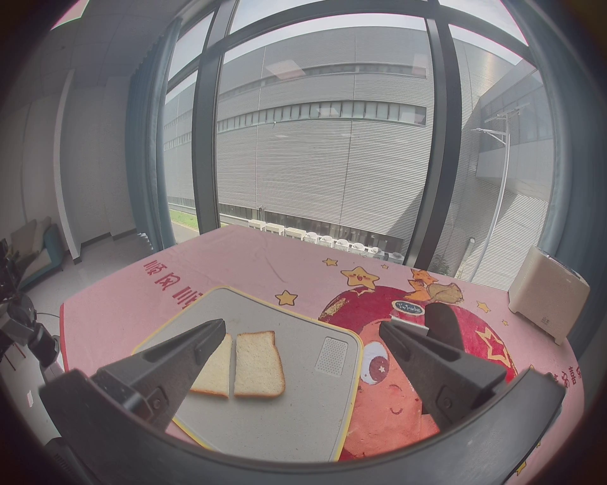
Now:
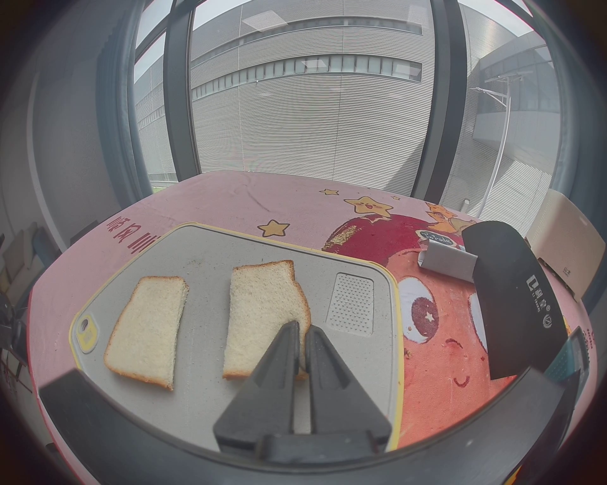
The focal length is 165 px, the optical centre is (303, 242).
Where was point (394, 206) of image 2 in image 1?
[381, 277]
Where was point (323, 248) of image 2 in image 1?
[319, 318]
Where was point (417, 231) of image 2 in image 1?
[393, 302]
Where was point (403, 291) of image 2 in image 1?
[367, 351]
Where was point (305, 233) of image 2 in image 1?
[308, 304]
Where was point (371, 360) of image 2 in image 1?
[337, 390]
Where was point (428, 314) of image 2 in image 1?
[381, 367]
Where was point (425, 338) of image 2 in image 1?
[375, 382]
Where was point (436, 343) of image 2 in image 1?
[382, 385]
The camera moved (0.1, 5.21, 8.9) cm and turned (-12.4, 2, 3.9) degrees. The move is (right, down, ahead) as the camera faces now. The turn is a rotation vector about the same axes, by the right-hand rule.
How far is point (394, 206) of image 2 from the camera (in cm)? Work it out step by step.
Same point in image 1: (381, 277)
Lens distortion: too large to triangulate
Depth ≈ 26.3 cm
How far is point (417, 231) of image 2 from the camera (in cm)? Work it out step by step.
Same point in image 1: (393, 302)
Lens distortion: too large to triangulate
Depth ≈ 19.9 cm
